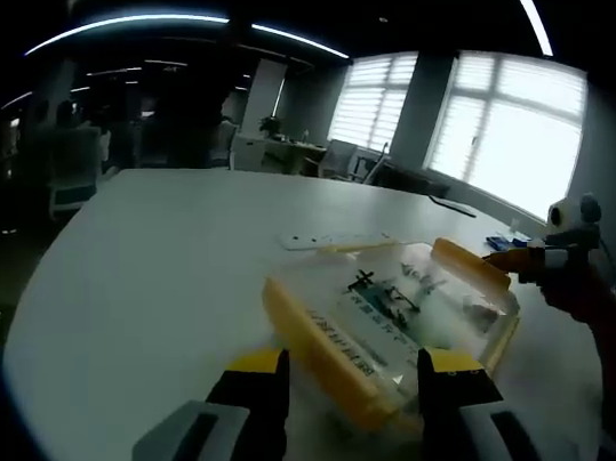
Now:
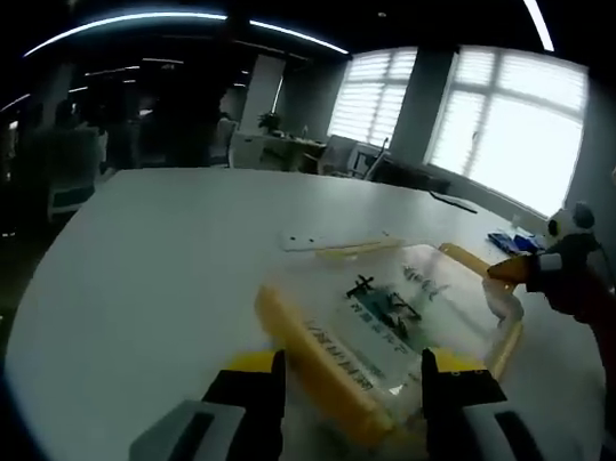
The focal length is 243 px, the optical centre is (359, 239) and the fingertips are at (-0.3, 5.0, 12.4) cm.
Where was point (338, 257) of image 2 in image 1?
[339, 253]
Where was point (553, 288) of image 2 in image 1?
[551, 284]
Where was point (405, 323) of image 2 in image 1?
[404, 315]
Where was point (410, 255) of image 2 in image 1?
[408, 252]
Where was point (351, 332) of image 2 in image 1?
[352, 322]
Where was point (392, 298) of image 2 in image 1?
[391, 292]
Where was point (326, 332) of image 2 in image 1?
[328, 321]
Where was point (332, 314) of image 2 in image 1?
[333, 306]
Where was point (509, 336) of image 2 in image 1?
[504, 330]
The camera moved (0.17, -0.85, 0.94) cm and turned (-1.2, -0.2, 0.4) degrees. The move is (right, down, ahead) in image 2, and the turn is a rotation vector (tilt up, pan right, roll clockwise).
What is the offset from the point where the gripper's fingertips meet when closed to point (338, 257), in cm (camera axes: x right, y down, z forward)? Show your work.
Match in image 1: (339, 253)
Lens distortion: small
Without the rotation = (339, 253) rotated by (1.2, 0.2, -0.4) degrees = (340, 248)
Shift in y = 248 − 257 = -9 px, too small to triangulate
Estimated depth ≈ 21.2 cm
Right of the camera = (x − centre x) × depth / focal length = (338 − 359) × 21.2 / 243 = -1.8 cm
Down from the camera = (y − centre y) × depth / focal length = (257 − 239) × 21.2 / 243 = 1.6 cm
Offset = (right, down, depth) − fingertips = (-1.8, 1.6, 21.2) − (-0.3, 5.0, 12.4) = (-1.5, -3.4, 8.8) cm
Between the fingers? no
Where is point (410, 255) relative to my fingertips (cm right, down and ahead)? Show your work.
Match in image 1: (408, 252)
Lens distortion: small
Without the rotation = (408, 252) rotated by (1.2, 0.2, -0.4) degrees = (409, 247)
Shift in y = 247 − 255 = -8 px, too small to triangulate
Estimated depth ≈ 25.8 cm
Right of the camera ≈ 5.6 cm
Down from the camera ≈ 1.7 cm
Offset = (right, down, depth) − fingertips = (5.6, 1.7, 25.8) − (-0.3, 5.0, 12.4) = (5.9, -3.3, 13.4) cm
Between the fingers? no
